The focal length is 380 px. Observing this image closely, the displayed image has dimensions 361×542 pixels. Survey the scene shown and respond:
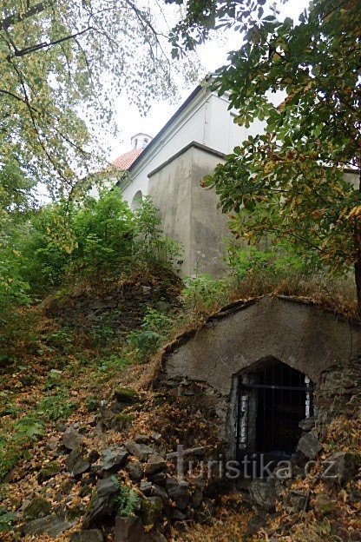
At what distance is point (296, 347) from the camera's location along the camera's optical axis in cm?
505

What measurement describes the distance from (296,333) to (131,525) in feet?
9.73

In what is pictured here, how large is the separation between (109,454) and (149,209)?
22.9 ft

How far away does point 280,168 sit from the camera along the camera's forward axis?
4.27 meters

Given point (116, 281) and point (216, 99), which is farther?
point (216, 99)

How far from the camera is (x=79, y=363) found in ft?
24.7

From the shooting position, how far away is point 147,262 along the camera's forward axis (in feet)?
31.5

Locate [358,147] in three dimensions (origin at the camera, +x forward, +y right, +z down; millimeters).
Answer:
(4219, 1980, -1373)

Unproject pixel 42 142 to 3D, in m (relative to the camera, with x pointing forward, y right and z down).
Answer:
(6.35, -2.30, -2.14)

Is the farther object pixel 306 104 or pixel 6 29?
pixel 6 29

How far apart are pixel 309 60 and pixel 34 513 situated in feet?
17.4

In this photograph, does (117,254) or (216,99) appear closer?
(117,254)

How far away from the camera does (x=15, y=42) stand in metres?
5.64

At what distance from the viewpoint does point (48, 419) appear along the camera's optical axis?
18.6ft

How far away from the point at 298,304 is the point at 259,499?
244 cm

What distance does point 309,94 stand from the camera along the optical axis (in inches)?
144

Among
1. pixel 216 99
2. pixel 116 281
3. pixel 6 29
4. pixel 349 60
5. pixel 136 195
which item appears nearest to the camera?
pixel 349 60

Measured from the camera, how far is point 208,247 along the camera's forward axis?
9078mm

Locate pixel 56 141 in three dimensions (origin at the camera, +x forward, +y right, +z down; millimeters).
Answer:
(6422, -2090, -2192)

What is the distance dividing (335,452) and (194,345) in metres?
2.33

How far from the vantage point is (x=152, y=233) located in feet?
32.9

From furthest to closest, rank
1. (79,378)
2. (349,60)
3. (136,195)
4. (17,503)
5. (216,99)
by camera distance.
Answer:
(136,195), (216,99), (79,378), (17,503), (349,60)

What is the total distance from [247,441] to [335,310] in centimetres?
246
